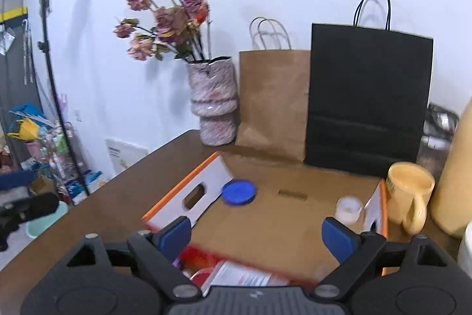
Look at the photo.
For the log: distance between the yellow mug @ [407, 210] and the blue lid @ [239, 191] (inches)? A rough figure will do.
12 inches
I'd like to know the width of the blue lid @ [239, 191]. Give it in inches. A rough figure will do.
Just about 3 inches.
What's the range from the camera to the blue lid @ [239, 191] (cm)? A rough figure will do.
47 centimetres, roughly.
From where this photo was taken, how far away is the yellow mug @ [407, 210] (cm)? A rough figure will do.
I'd estimate 35 centimetres.
